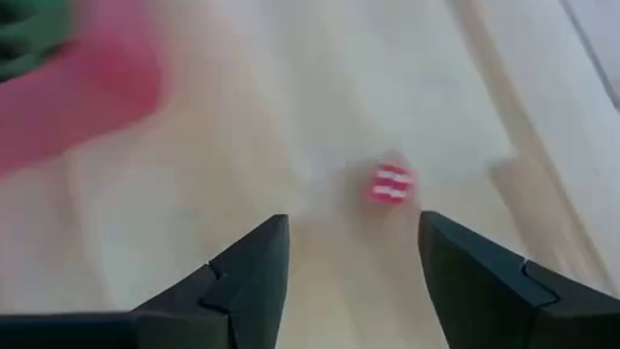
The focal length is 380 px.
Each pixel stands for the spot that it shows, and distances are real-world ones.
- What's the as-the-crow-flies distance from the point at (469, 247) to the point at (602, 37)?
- Roughly 13.6 cm in a straight line.
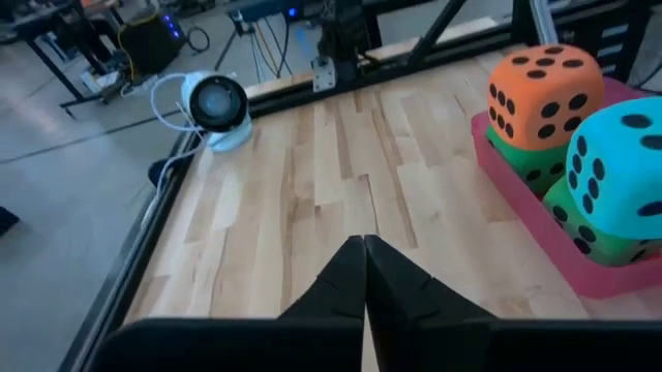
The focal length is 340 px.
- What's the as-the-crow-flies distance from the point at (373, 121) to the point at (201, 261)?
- Roughly 38.1 cm in a straight line.
